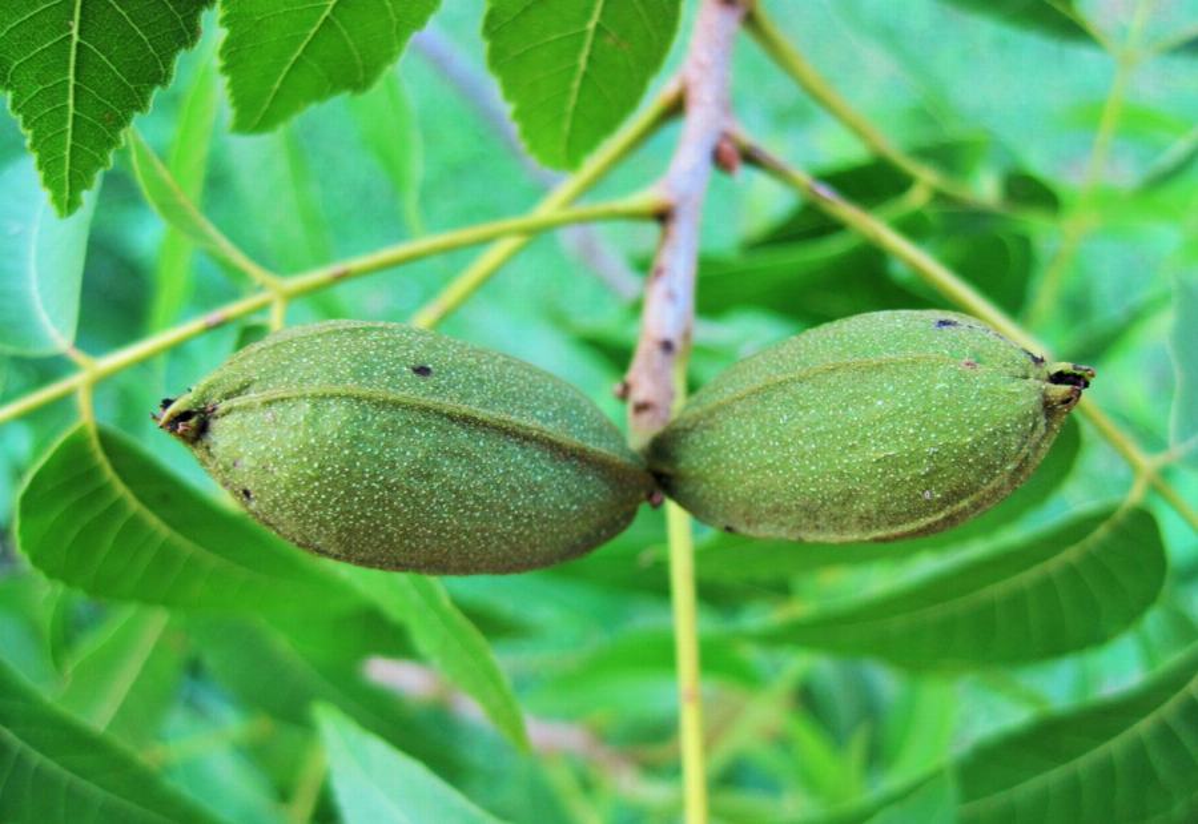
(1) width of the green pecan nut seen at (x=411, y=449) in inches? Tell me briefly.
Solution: I'd say 0.9 inches.
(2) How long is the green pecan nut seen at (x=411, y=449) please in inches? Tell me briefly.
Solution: Probably 1.8 inches.
